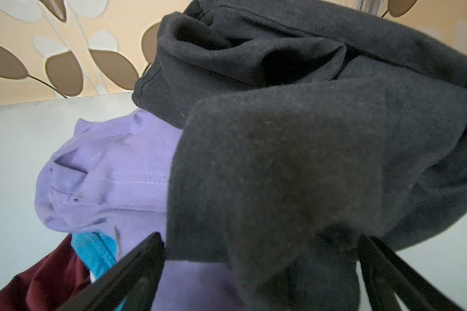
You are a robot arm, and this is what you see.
Measured along the approach axis, the fingertips are short of the maroon garment located at column 41, row 288 by 2.2 cm.
Taken left-right from the claw, the maroon garment located at column 41, row 288 is located 16.2 cm to the left.
In the wrist view, the vertical jog that puts the tool tip in line with the maroon garment located at column 41, row 288 is 7.6 cm down.
